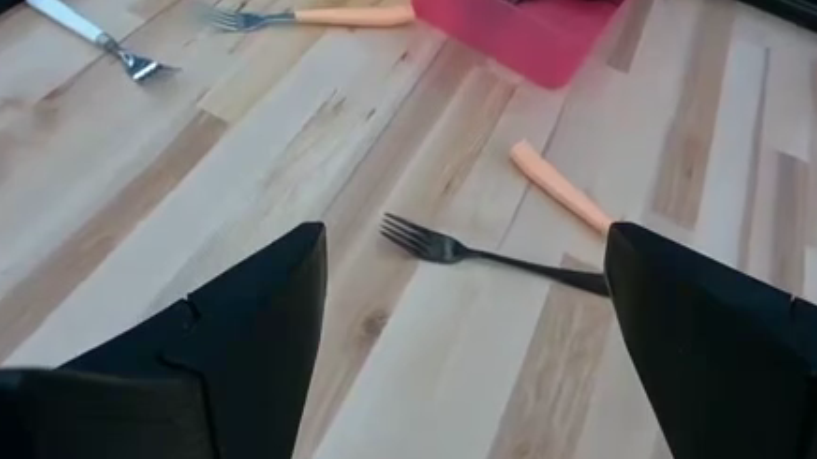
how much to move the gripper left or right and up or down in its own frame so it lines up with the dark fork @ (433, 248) right 0.1 inches, down 6.2 inches
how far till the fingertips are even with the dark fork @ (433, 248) ~11.0 inches
